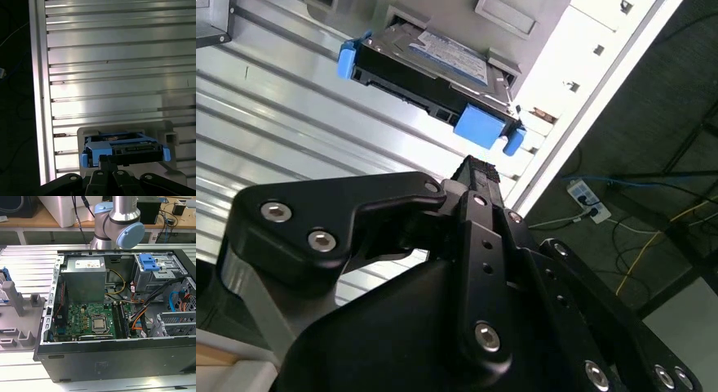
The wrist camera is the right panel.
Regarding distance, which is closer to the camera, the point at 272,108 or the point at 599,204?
the point at 272,108

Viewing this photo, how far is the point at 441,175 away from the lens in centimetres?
39.6

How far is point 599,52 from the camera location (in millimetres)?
315

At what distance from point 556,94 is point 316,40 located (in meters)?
0.248

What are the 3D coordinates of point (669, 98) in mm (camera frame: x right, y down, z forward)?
(754, -335, 1127)

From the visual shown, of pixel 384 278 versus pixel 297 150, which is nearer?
pixel 297 150

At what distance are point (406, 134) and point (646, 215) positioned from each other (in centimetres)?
127.9

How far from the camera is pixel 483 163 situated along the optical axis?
0.172 m

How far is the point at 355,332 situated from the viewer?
0.201ft

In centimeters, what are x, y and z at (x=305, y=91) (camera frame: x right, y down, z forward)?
(-16.2, -11.0, 34.6)

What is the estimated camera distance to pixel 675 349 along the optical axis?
1486 millimetres

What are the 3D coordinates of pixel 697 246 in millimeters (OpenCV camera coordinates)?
(1092, 238, 1445)

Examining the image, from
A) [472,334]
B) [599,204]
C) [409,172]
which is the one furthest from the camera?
[599,204]

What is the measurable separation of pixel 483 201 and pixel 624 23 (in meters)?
0.279

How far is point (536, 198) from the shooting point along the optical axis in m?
0.402

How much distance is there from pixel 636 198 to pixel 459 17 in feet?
4.201

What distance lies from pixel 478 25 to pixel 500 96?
0.394ft

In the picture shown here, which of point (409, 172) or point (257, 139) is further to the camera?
point (257, 139)

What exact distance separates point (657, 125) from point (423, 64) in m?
1.257

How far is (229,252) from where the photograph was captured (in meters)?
0.072

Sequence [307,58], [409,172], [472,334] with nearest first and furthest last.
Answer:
[472,334] < [409,172] < [307,58]

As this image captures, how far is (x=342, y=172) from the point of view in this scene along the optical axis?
1.309ft

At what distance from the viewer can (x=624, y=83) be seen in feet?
3.641
